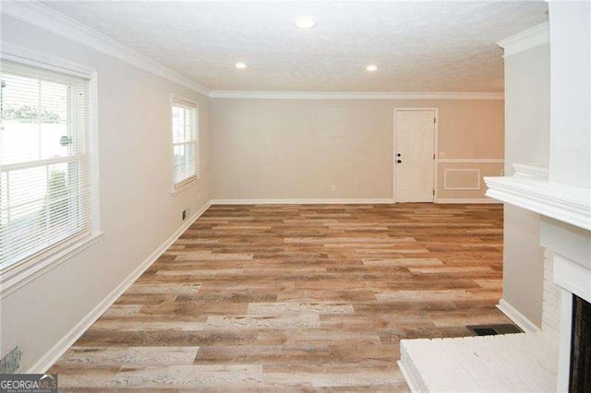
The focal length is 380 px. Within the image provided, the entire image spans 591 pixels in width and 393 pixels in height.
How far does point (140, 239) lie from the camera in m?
4.15

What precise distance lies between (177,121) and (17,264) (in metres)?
3.91

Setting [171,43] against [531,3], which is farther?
[171,43]

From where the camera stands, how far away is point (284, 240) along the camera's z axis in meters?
5.46

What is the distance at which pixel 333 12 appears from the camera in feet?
8.82

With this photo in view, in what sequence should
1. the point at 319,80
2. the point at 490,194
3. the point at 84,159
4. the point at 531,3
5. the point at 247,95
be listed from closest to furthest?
the point at 490,194, the point at 531,3, the point at 84,159, the point at 319,80, the point at 247,95

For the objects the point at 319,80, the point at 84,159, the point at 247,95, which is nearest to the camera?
the point at 84,159

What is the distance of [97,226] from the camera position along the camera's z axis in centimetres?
319

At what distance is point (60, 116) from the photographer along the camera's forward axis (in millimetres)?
2742

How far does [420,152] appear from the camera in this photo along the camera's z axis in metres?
8.19

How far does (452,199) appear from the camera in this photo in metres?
8.25

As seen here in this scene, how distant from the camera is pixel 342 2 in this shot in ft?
8.18

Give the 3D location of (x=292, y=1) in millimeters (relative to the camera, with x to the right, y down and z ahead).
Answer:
(-21, -1277, 2477)

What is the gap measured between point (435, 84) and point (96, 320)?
6.01m

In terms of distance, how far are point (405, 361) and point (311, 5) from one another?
2.40m

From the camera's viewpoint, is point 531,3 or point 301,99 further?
point 301,99

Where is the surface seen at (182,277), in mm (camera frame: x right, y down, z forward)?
(-1202, 858, 4023)

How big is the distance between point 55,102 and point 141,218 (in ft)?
5.70

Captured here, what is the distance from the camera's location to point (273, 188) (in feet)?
26.9

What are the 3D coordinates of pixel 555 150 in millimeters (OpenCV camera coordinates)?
(1114, -196, 1623)

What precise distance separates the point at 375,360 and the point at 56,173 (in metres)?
2.57

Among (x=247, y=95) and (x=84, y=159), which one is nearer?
(x=84, y=159)

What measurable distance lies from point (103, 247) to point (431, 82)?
214 inches
